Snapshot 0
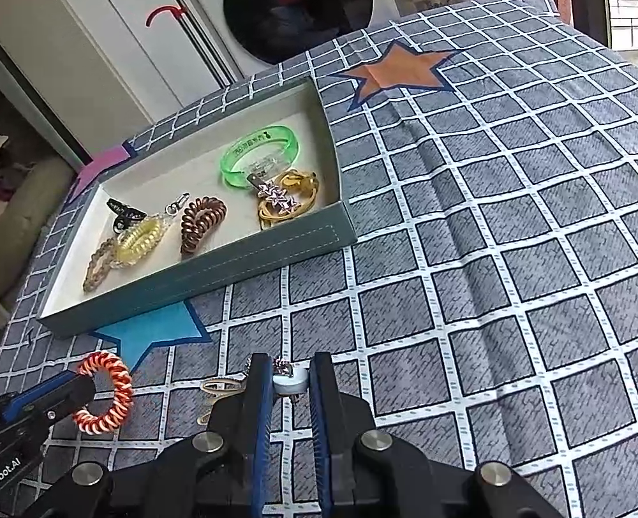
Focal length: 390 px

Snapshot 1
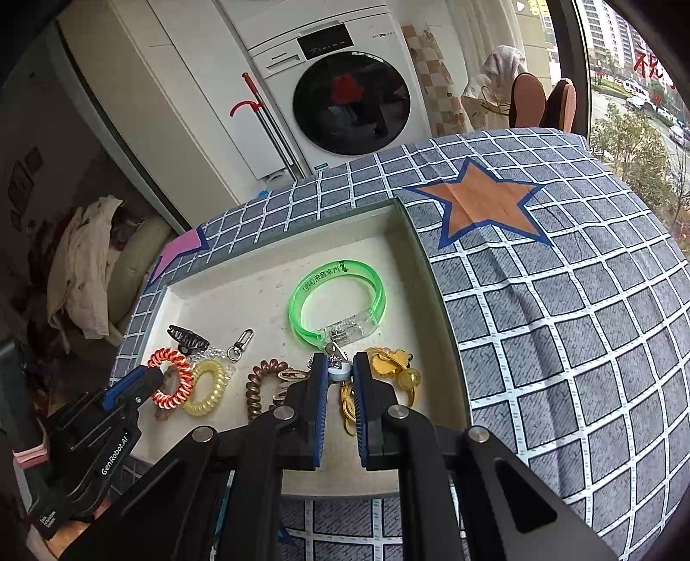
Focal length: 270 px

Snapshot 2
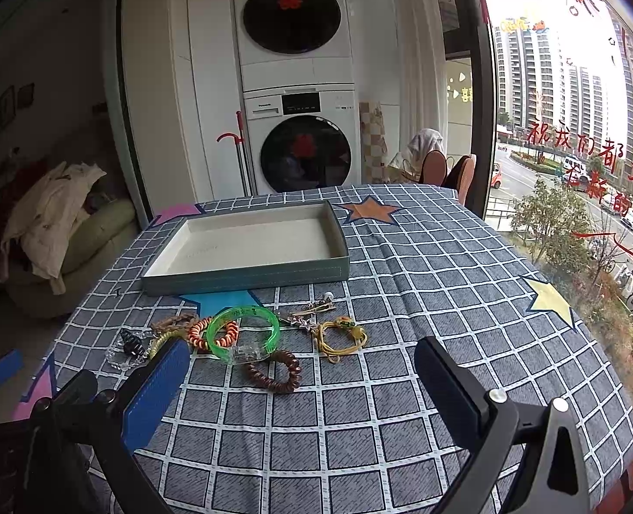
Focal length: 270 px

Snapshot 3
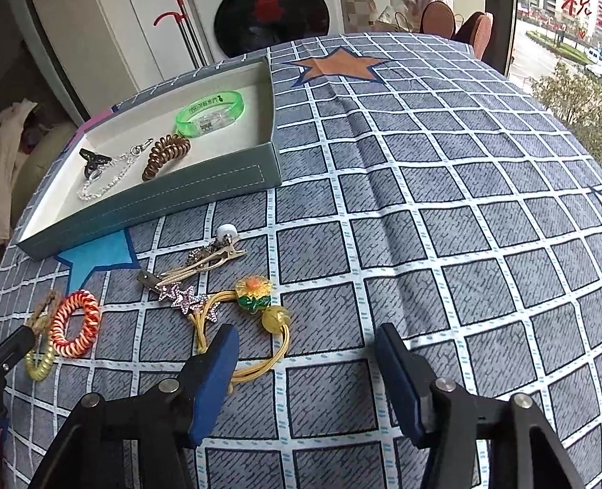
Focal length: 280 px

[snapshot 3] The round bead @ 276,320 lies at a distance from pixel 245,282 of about 1.2 inches.
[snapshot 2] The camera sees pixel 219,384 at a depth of 8.6 inches.
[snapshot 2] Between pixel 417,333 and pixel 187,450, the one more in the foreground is pixel 187,450.
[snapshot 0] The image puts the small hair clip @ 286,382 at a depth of 4.6 inches.
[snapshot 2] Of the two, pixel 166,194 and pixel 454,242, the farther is pixel 166,194.
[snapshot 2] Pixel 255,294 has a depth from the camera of 13.0 inches.
